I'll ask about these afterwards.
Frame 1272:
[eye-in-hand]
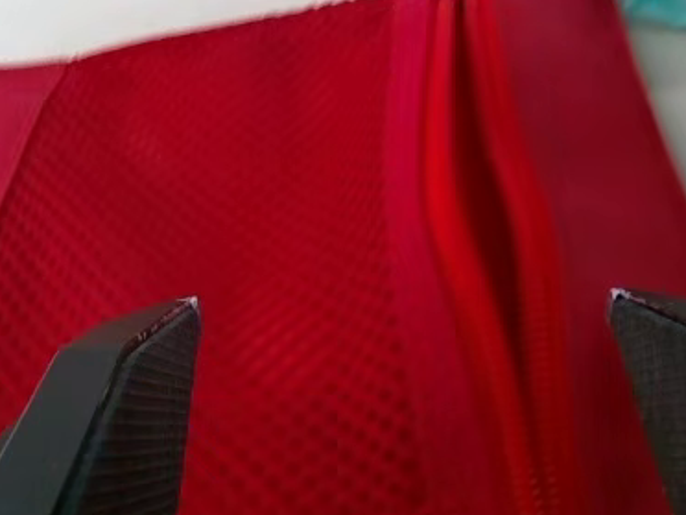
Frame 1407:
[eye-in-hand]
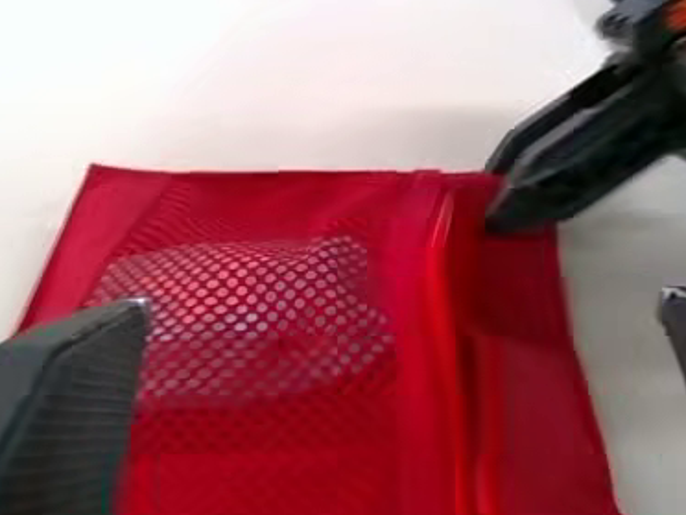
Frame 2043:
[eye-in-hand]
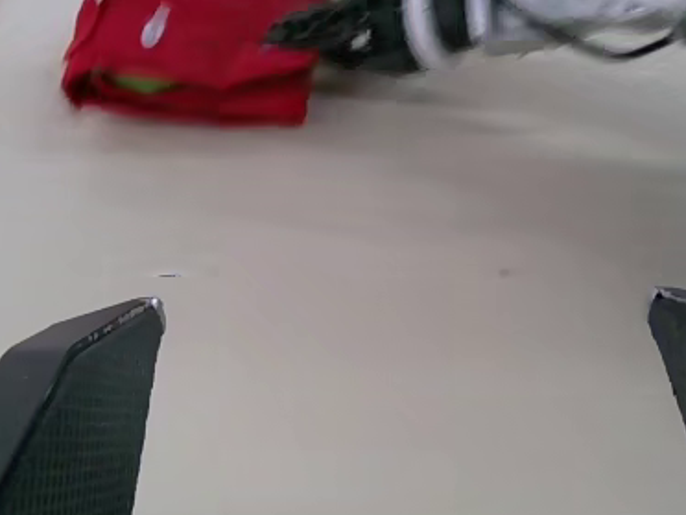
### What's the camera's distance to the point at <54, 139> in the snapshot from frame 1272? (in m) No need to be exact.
0.19 m

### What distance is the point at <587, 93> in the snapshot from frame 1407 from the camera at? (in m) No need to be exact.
0.25 m

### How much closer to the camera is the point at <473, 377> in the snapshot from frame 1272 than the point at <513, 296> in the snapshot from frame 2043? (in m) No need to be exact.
0.21 m

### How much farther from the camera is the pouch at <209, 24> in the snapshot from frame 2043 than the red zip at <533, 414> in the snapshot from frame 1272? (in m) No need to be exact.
0.36 m

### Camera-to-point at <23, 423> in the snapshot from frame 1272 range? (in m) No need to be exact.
0.07 m

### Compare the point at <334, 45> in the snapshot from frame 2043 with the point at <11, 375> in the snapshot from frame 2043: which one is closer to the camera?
the point at <11, 375> in the snapshot from frame 2043

